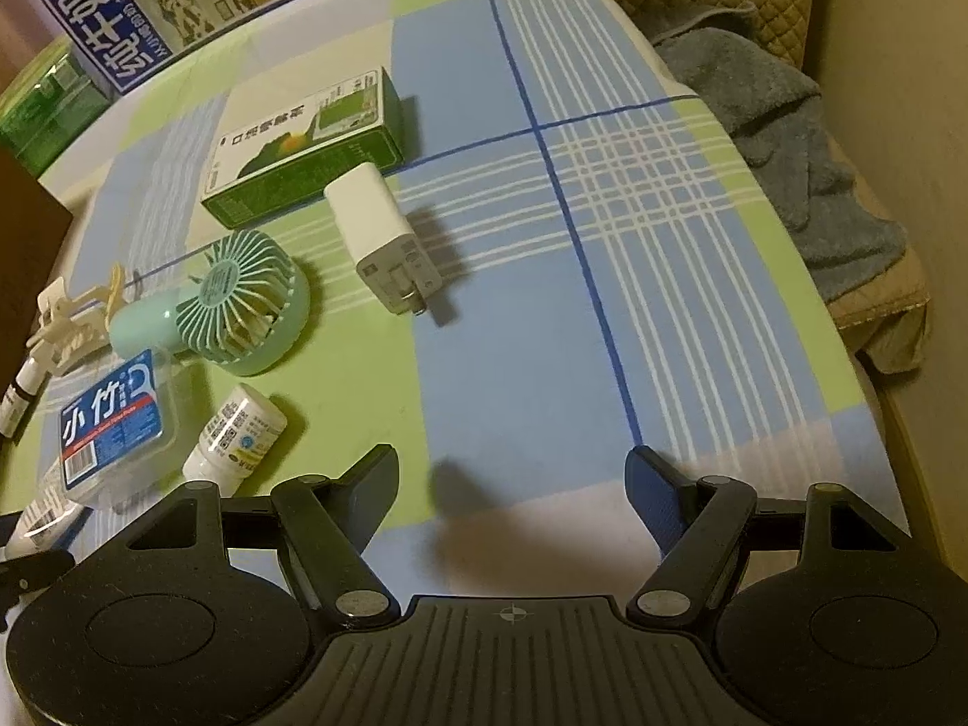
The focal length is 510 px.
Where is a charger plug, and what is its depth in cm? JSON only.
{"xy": [384, 234], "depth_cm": 18.5}
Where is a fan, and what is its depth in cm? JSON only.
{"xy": [232, 302], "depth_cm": 19.8}
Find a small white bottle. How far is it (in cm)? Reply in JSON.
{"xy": [234, 440], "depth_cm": 17.8}
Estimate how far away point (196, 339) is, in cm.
19.9
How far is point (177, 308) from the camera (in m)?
0.205
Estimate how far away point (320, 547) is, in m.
0.069
